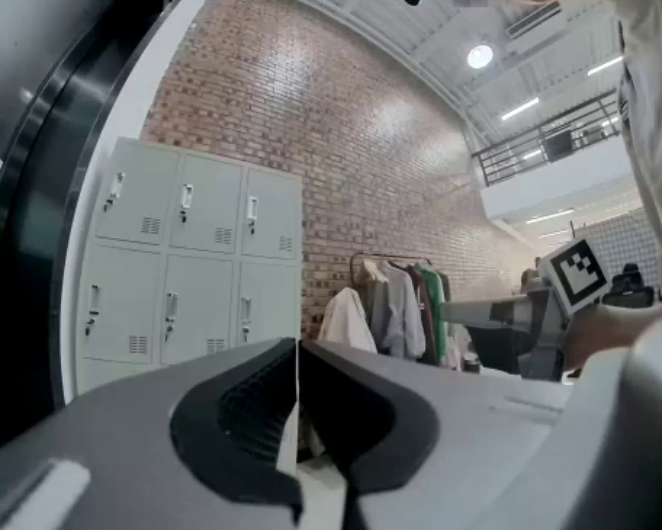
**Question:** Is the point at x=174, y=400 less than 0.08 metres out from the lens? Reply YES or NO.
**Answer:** YES

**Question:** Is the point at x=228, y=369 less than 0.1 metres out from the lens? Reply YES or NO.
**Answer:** YES

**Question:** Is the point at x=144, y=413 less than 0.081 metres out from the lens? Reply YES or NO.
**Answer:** YES

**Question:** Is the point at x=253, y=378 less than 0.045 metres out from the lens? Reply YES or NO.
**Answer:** NO

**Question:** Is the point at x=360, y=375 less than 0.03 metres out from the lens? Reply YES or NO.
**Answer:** NO

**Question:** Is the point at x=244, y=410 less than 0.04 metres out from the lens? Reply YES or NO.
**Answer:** NO

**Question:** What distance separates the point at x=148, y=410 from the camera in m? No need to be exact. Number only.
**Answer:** 0.04

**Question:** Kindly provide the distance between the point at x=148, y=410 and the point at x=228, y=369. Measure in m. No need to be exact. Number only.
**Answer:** 0.03

